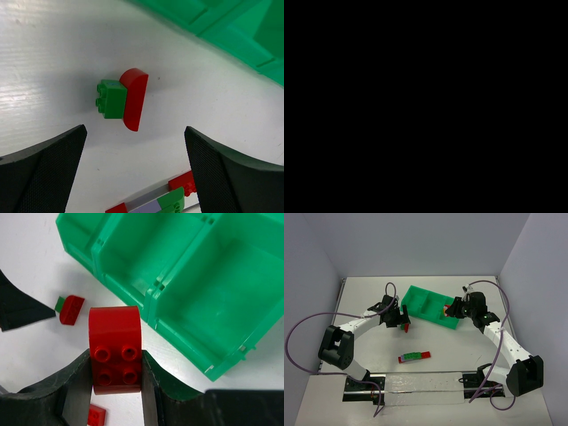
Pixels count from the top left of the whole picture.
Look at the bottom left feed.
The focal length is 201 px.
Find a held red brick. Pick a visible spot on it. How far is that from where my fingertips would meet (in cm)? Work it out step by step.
Where the fingertips would meet: at (117, 353), depth: about 14.9 cm
Held red brick: at (114, 330), depth: about 12.6 cm
Forward = object depth - fingertip depth = 12.6 - 14.9 = -2.3 cm
Right of the fingertips: about -0.1 cm
Down from the fingertips: about -1.8 cm
Total distance = sqrt(forward^2 + right^2 + down^2) = sqrt((-2.3)^2 + (-0.1)^2 + (-1.8)^2) = 2.9 cm
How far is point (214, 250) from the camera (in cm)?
25.9
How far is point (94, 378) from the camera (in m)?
0.134
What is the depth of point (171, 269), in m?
0.235
